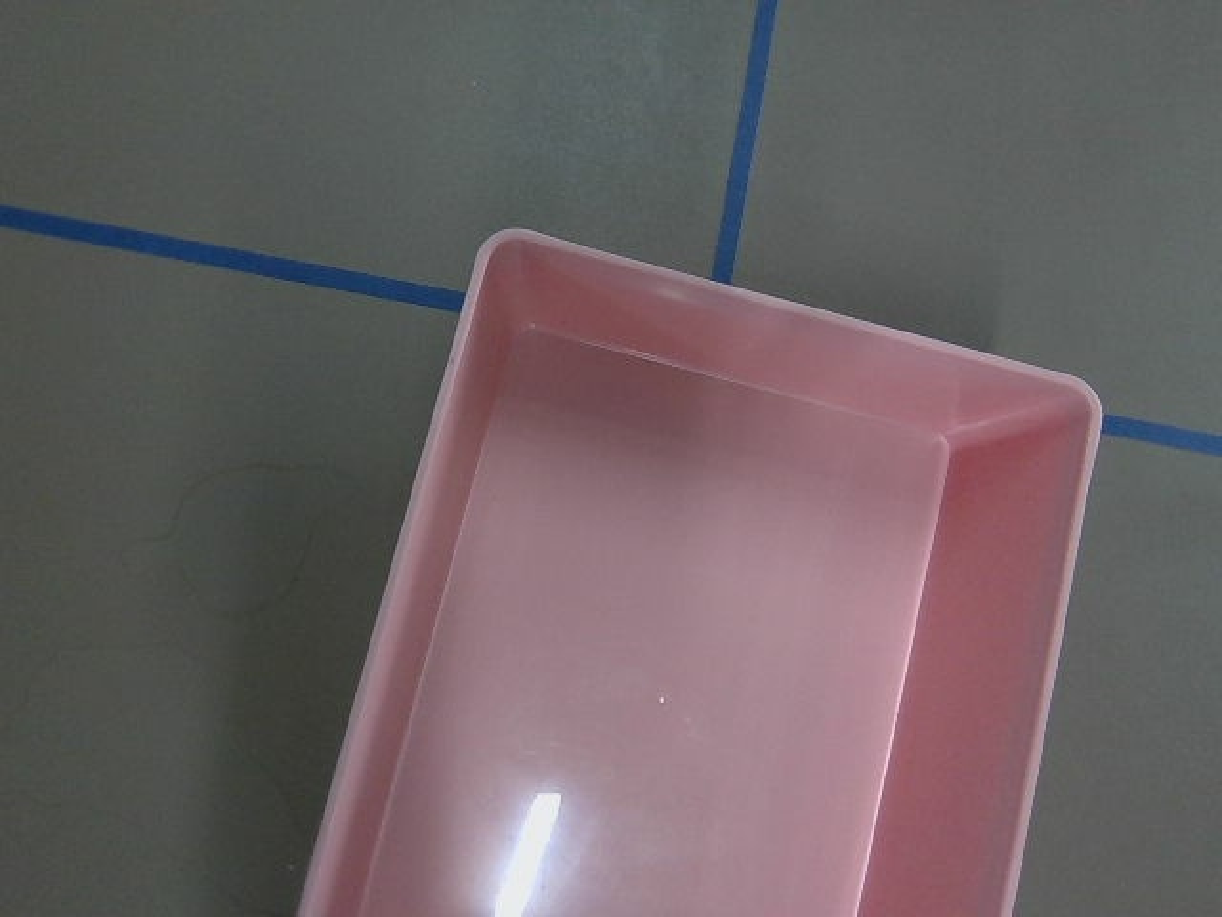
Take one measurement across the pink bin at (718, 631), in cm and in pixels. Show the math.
Actual span ≈ 24.5 cm
Opposite edges: (392, 568), (1039, 741)
Span in pixels = √((1039 − 392)² + (741 − 568)²) = 670 px
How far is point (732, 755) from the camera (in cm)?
41.3
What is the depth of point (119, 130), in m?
0.418
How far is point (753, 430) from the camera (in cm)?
42.8
